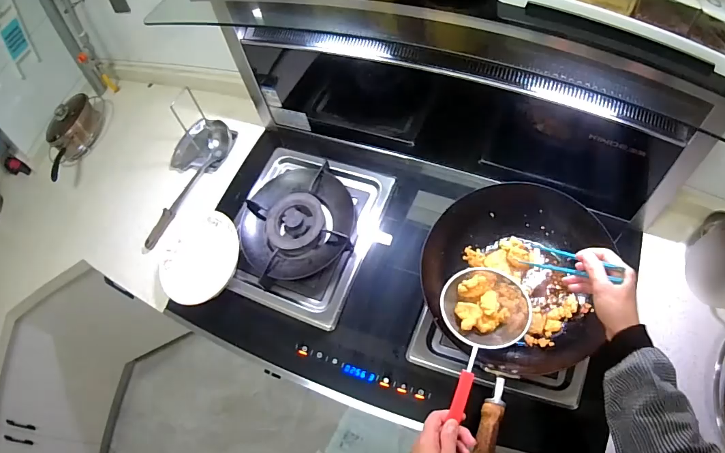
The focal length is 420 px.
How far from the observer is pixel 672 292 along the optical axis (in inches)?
25.19

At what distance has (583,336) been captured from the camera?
60.7 centimetres

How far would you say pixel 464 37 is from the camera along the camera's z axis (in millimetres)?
521

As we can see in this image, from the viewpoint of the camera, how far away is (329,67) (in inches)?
40.47

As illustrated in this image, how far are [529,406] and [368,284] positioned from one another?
43.6cm

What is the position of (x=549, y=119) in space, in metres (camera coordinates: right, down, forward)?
(0.385, -0.233, 0.802)

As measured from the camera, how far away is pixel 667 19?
0.336 m

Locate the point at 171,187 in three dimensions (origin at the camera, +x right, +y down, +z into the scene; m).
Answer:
(-0.473, -0.095, 0.948)

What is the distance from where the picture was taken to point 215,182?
940mm

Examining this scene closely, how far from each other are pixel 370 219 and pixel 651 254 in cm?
57.4

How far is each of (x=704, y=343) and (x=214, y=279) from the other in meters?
0.971

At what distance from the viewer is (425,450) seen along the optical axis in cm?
44.4

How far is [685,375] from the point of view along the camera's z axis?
1.840 ft

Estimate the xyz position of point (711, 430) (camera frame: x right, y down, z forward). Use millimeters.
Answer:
(606, 383, 494)

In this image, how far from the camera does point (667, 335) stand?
607 mm
